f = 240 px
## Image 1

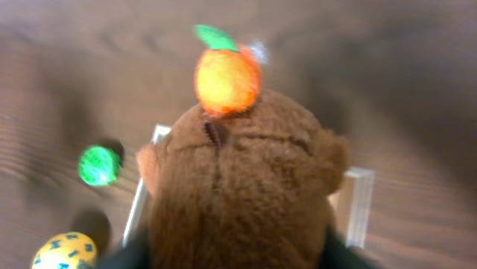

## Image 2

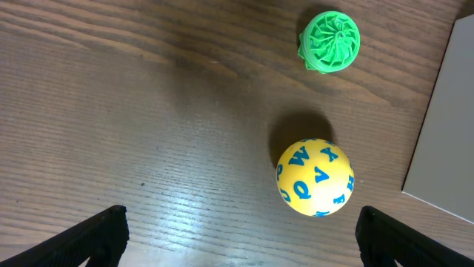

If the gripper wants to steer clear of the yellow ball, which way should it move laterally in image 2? left
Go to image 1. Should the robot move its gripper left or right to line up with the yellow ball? left
